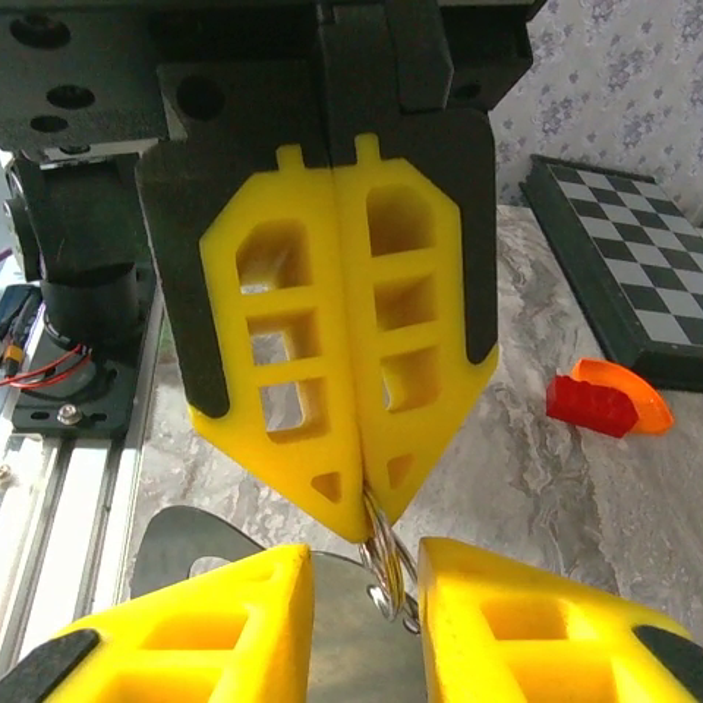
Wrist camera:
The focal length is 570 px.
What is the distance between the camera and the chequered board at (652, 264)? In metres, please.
0.591 metres
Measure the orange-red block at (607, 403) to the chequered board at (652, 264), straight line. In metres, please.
0.215 metres
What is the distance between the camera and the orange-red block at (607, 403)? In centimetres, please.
45.8 centimetres
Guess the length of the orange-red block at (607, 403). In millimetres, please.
105 millimetres
